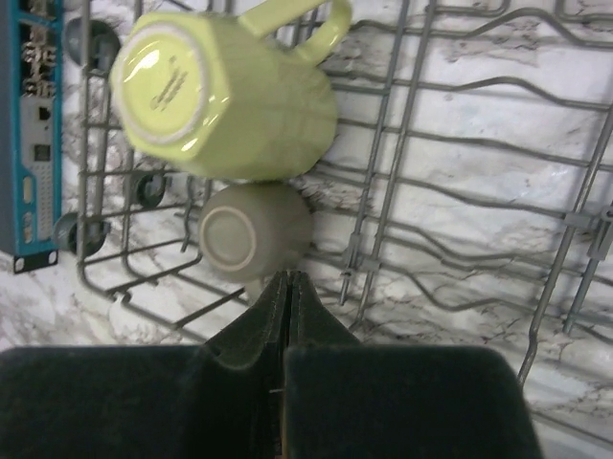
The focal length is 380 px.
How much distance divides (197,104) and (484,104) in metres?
0.161

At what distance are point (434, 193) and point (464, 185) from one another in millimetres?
18

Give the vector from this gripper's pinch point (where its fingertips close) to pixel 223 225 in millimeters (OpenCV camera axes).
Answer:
(-45, -24, 75)

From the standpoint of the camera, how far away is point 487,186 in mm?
222

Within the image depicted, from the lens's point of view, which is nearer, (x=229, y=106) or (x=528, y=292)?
(x=229, y=106)

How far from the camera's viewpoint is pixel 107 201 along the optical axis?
1.151 ft

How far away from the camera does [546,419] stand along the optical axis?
23.1 centimetres

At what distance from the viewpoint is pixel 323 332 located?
87mm

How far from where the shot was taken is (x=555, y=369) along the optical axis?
22.4cm

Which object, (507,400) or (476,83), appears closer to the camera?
(507,400)

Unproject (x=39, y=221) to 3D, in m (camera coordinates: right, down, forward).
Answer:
(-0.265, -0.011, 0.365)

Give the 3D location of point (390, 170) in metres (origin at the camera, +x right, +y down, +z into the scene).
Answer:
(0.052, -0.040, 0.241)

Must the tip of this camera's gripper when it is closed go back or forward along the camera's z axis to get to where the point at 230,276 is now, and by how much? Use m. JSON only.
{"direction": "forward", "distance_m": 0.082}

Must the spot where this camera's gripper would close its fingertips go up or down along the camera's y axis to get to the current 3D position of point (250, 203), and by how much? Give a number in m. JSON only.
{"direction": "up", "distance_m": 0.037}

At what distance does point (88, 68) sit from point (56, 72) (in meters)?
0.173

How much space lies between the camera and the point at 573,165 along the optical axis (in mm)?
203

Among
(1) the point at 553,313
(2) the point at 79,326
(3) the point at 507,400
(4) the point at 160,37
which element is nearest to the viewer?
(3) the point at 507,400

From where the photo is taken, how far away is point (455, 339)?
0.805ft

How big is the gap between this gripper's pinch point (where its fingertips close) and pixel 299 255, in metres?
0.104

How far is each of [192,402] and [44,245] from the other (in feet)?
1.373

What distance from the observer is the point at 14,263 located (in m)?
0.356

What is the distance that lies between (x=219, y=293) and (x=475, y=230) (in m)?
0.203

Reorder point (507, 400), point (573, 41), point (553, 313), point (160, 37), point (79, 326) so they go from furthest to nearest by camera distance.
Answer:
point (79, 326), point (553, 313), point (573, 41), point (160, 37), point (507, 400)

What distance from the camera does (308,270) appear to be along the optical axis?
27.8 cm

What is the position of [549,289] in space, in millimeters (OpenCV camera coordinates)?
(135, 32, 209)

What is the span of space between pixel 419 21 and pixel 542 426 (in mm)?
261

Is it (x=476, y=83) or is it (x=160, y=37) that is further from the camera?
(x=476, y=83)
